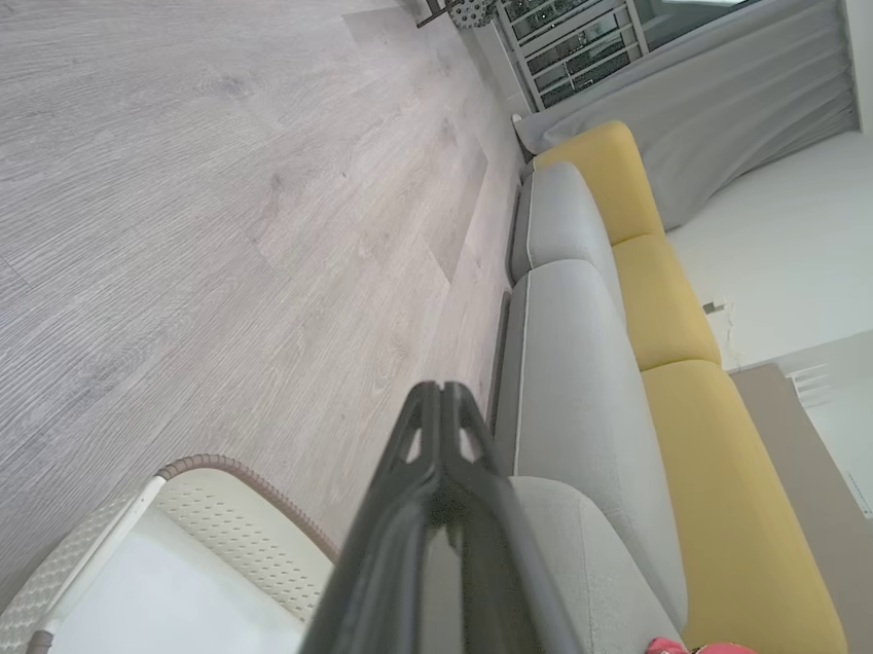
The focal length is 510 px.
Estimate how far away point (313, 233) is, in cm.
90.3
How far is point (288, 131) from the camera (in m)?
0.94
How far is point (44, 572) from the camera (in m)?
0.36
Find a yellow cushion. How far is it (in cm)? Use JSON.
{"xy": [601, 149], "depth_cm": 273.2}
